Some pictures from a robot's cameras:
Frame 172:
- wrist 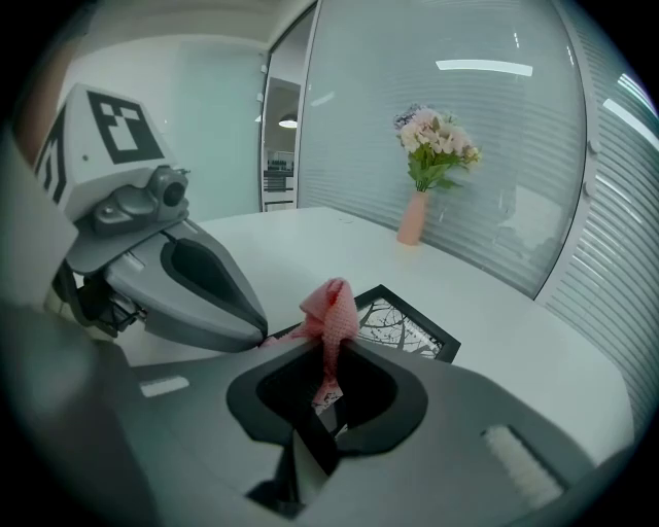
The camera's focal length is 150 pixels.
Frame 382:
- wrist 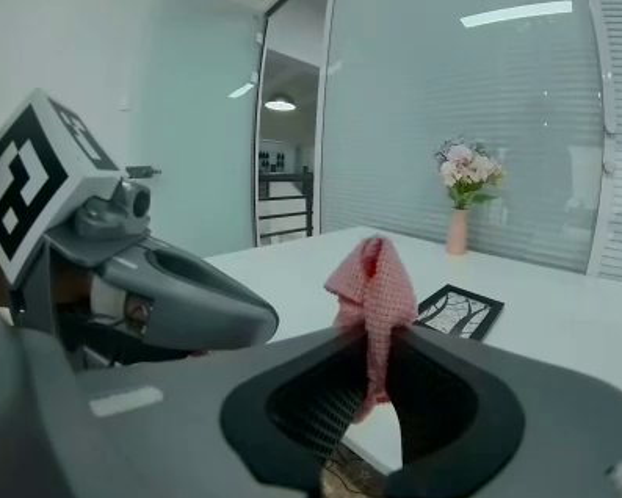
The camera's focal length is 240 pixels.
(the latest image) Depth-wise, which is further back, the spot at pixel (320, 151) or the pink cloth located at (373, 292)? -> spot at pixel (320, 151)
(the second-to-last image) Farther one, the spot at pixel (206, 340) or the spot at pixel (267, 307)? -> spot at pixel (267, 307)
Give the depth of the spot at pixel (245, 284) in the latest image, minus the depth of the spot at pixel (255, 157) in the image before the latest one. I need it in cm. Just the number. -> -79.9
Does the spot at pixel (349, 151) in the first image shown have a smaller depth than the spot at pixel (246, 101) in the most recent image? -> yes
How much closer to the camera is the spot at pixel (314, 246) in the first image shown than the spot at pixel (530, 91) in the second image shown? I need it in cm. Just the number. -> 4.8
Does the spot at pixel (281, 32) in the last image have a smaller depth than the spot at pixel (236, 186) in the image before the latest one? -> no
